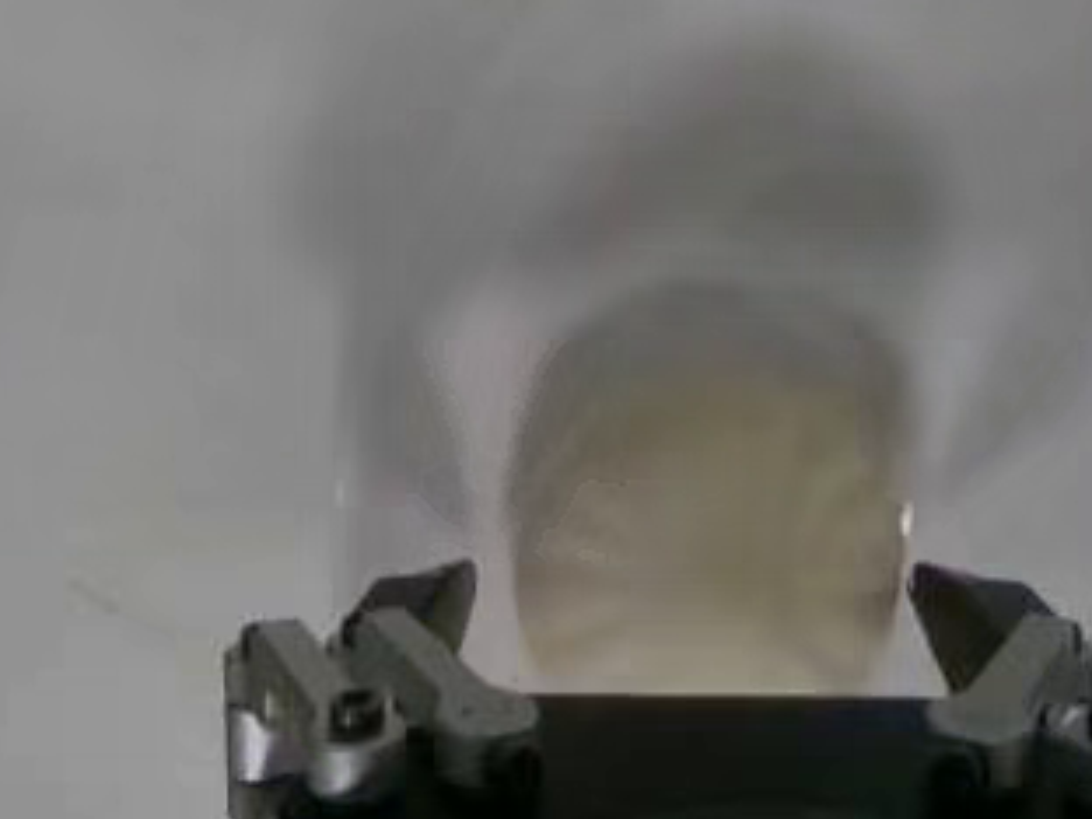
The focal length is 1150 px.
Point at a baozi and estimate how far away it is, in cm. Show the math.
Pixel: (701, 491)
Endpoints: (509, 486), (904, 492)
Size in pixels = sqrt((904 - 509)^2 + (492 - 486)^2) = 395 px
Physical size: about 8.3 cm
Distance = focal length * physical size / size in pixels = 1150 * 8.3 / 395 = 24.2 cm
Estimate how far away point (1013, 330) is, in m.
0.237
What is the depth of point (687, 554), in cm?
24.3
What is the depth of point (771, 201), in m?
0.236
